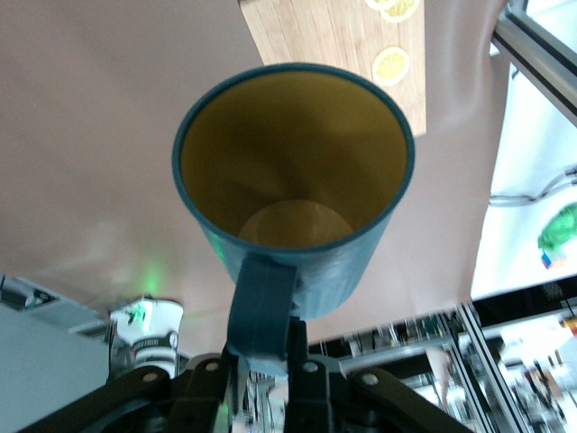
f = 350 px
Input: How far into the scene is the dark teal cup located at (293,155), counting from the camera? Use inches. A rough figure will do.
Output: 7
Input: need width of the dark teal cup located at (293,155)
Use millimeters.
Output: 73
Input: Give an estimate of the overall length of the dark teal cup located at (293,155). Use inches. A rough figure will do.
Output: 4
